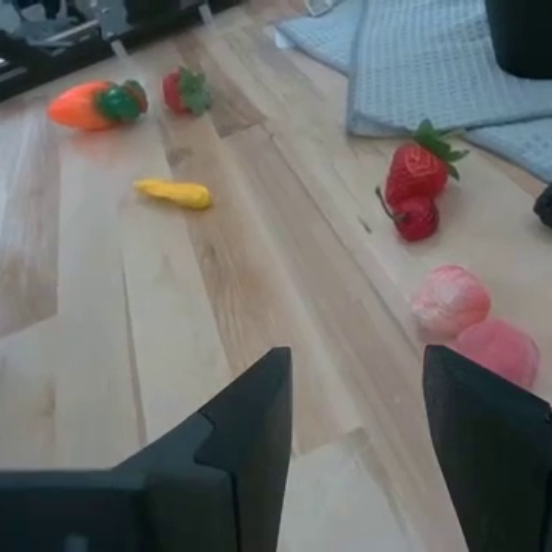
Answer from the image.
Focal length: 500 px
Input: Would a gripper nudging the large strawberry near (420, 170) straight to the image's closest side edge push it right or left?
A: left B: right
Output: B: right
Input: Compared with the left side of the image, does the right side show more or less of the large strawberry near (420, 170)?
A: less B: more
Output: B: more
